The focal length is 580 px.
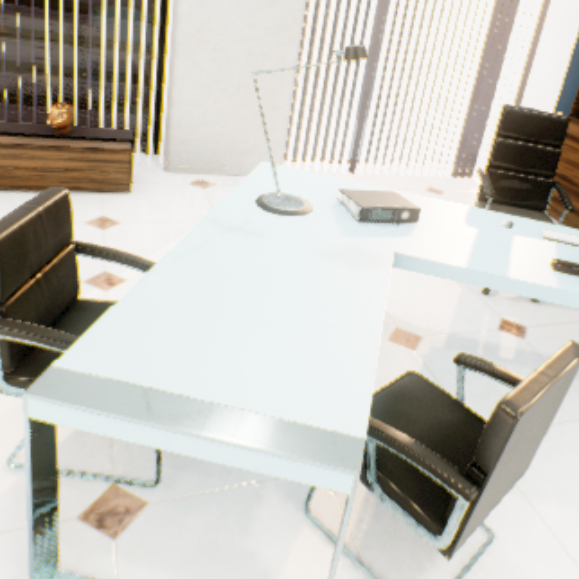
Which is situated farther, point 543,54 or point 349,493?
point 543,54

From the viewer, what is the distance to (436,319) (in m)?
3.42

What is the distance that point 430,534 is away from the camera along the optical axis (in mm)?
1713

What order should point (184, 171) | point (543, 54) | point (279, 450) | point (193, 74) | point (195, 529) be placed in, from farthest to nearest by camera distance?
point (543, 54) > point (184, 171) > point (193, 74) > point (195, 529) > point (279, 450)

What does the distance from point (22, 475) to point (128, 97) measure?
61.4m

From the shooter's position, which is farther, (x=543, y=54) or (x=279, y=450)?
(x=543, y=54)

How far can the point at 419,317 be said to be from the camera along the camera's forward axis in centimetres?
341

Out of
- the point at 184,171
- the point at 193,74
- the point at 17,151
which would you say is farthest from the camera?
the point at 184,171

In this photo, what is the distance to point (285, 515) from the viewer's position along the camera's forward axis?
218 cm

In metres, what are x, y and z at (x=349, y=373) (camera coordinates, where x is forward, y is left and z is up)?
(1.67, -0.18, -0.23)

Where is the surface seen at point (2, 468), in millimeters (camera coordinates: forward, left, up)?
(2244, 966, -589)

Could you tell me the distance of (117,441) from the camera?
7.85 feet

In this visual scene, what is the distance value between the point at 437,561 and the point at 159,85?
424 cm

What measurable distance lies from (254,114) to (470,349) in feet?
9.15

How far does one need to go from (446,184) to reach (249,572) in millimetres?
4555

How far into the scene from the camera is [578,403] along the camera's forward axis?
288 centimetres

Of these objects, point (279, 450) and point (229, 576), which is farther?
point (229, 576)

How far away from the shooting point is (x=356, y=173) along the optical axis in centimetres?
559

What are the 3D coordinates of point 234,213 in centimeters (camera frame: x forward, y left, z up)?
(251, 23, 34)

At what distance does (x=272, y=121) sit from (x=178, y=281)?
3.27 meters

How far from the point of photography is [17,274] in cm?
195

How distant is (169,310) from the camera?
1829 millimetres

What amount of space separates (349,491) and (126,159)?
3.44 metres
